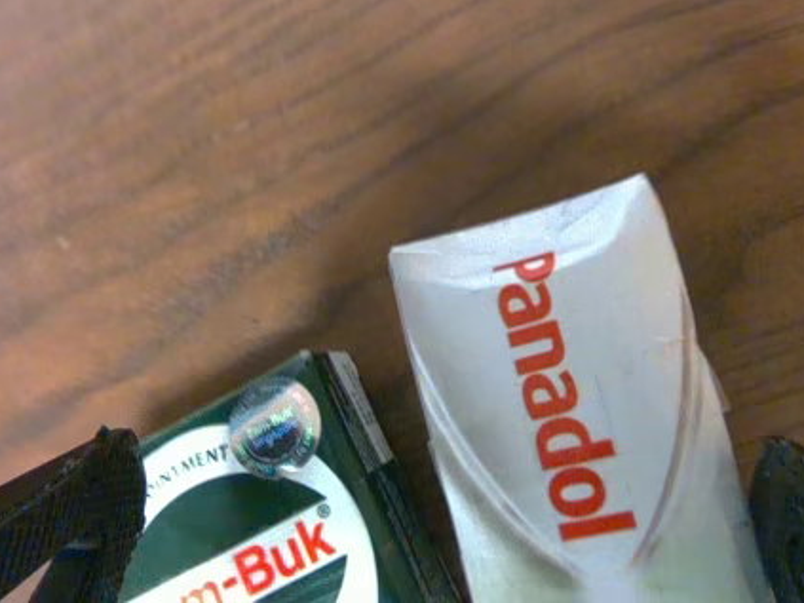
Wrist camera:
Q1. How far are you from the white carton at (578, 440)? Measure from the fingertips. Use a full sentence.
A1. The separation between the fingertips and the white carton at (578, 440) measures 2.2 cm.

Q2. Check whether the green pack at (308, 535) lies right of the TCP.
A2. no

